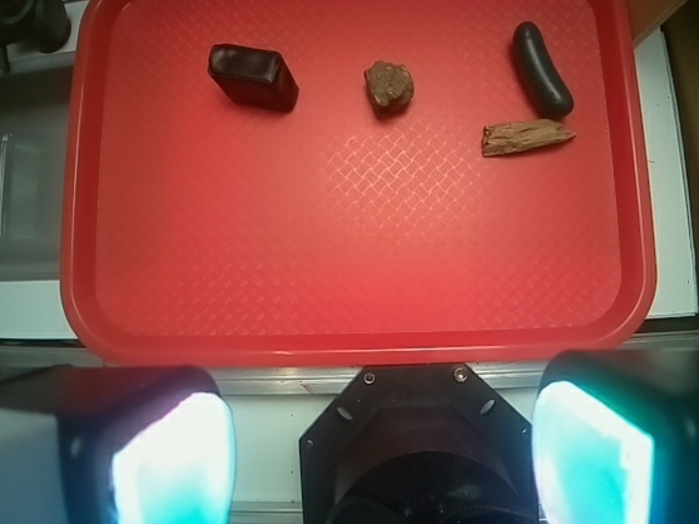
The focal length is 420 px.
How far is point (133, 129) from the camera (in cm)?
29.9
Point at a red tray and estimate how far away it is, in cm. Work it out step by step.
Location: (89, 182)
Endpoints: (66, 161), (645, 153)
Apparent size = √((645 − 66)² + (161 − 153)²) = 579 px
Physical size ≈ 41.2 cm
Distance = focal length × physical size ÷ apparent size = 420 × 41.2 ÷ 579 = 29.9 cm
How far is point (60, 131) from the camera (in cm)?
31.1
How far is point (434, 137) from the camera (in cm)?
30.0
